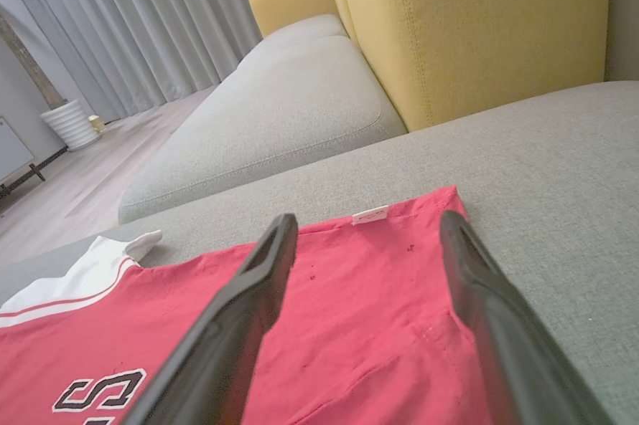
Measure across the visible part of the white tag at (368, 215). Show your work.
Real size: about 2.7 cm
Endpoints: (352, 220), (387, 211)
Size in pixels = sqrt((387 - 352)^2 + (220 - 211)^2) = 36 px
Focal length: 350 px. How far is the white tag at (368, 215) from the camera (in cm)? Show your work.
Distance = focal length * real size / size in pixels = 350 * 2.7 / 36 = 26.3 cm
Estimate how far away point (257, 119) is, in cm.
69.7
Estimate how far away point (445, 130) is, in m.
0.418
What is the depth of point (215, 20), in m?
3.336
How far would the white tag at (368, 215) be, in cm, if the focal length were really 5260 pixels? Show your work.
Distance = focal length * real size / size in pixels = 5260 * 2.7 / 36 = 394.5 cm
